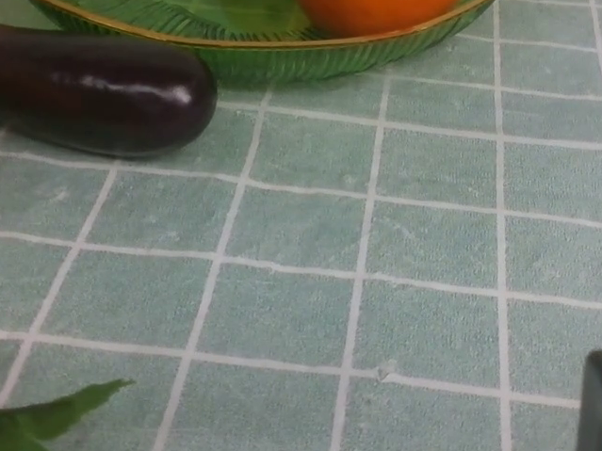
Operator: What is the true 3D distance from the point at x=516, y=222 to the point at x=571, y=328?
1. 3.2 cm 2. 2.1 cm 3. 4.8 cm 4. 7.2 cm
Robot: 3
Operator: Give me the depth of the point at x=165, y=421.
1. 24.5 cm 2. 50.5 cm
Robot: 1
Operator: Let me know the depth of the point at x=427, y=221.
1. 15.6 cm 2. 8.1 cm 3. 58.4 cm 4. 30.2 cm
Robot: 4
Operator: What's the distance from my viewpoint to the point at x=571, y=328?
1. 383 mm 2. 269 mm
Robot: 2
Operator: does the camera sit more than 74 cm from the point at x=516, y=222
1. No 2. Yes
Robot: 1
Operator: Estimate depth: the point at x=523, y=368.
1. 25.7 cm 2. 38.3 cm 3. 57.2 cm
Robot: 1
